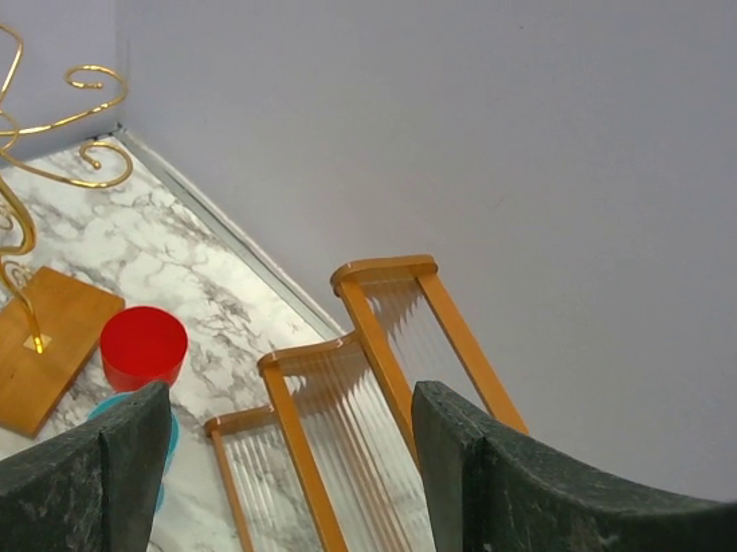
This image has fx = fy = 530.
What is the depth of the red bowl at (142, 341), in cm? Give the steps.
Real size ≈ 8.3 cm
Edge pixels: (101, 353), (187, 340)
Size in pixels = √((187 − 101)² + (353 − 340)²) = 87 px
Distance from the camera = focal length × real size / size in pixels = 530 × 8.3 / 87 = 50.6 cm
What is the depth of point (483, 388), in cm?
43.9
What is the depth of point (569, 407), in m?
0.618
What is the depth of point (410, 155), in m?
0.601
